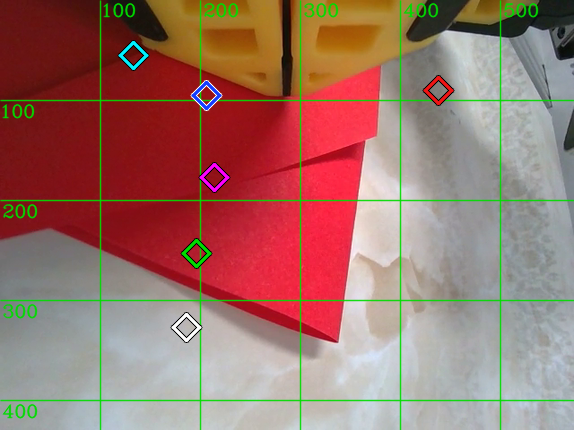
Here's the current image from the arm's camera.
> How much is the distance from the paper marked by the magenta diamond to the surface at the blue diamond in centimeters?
1.8 centimetres
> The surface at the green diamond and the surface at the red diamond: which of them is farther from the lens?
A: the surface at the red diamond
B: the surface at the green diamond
A
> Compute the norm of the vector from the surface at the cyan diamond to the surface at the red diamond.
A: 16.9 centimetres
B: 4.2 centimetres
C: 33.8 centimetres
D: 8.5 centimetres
A
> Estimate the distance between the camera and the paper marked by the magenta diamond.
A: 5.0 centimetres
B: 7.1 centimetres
B
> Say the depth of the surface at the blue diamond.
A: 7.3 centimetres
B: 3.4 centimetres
A
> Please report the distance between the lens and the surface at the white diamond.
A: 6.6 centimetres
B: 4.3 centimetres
A
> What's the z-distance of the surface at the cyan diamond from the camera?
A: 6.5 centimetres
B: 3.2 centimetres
A
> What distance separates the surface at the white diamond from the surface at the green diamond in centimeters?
1.4 centimetres
